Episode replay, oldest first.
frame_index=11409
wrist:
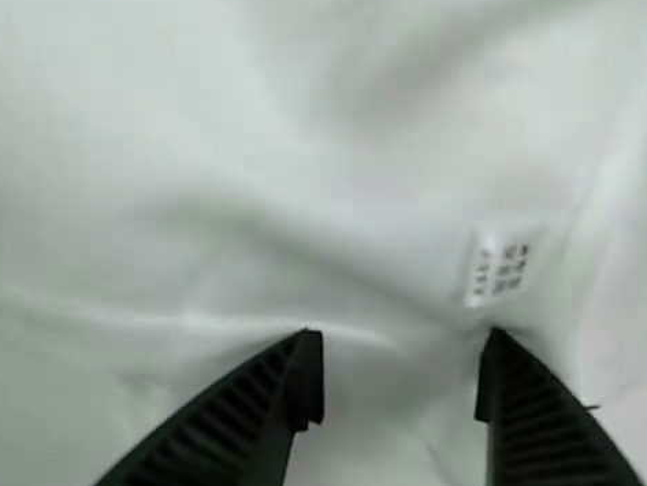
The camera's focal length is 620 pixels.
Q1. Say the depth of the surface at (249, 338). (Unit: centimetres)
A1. 15.2

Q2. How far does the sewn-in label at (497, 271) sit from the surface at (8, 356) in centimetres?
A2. 12.0

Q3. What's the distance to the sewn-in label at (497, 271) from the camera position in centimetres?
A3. 13.7

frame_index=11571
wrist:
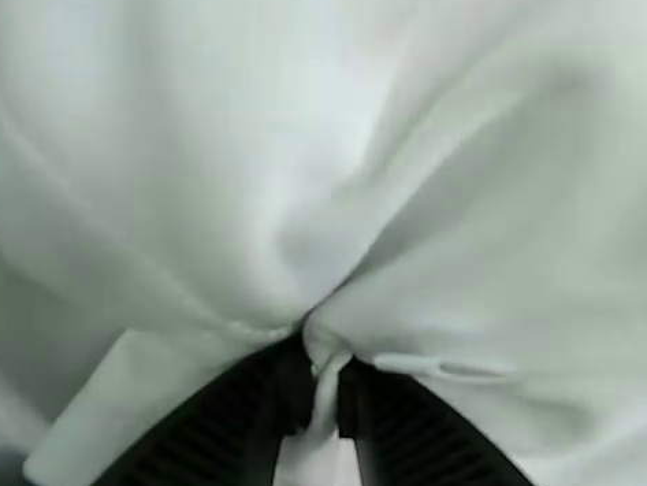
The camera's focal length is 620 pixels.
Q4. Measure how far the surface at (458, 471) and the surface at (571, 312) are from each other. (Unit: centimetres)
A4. 6.9

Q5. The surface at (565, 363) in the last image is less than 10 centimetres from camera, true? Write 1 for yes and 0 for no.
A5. 0

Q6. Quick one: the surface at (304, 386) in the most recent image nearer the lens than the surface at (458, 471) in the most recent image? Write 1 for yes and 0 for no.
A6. 0

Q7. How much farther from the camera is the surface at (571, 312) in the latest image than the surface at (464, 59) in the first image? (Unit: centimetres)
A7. 3.8

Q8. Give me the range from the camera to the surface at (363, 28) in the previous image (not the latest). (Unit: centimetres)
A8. 12.6

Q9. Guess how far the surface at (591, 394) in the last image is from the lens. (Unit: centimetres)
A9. 17.5

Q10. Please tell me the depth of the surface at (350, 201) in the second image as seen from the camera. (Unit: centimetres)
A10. 14.5

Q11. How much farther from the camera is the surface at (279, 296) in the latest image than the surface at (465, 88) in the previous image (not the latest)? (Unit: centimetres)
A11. 2.4

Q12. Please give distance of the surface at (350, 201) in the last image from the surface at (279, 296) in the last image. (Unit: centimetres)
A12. 3.0

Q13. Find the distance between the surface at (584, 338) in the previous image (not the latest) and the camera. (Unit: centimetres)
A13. 14.7

